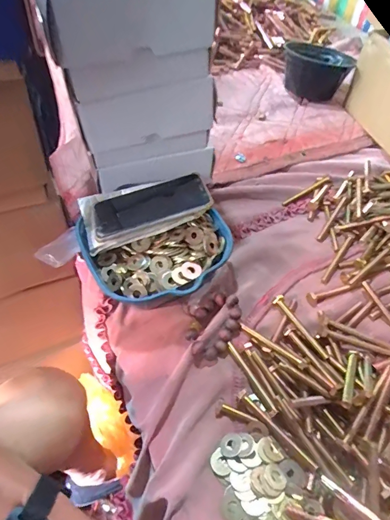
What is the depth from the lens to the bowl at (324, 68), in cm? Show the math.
Edge pixels: (285, 65), (356, 65)
Physical span parallel to the image plane ≈ 16.4 cm
Span in the image = 356 - 285 = 71 px
Focal length ≈ 370 px
Distance = focal length * physical span / span in the image = 370 * 16.4 / 71 = 85.5 cm
